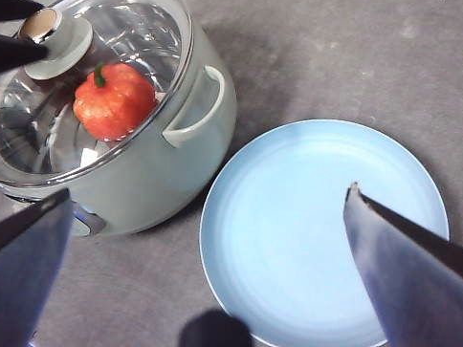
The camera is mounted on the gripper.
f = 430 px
**camera fixed. does the lid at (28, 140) move left or right to get centred horizontally?**
right

**Moving the lid horizontally to reach the blue plate at (281, 271): right or left?**
right

**quick one: in the image, would the blue plate at (281, 271) go down or up to get to the lid?**
up

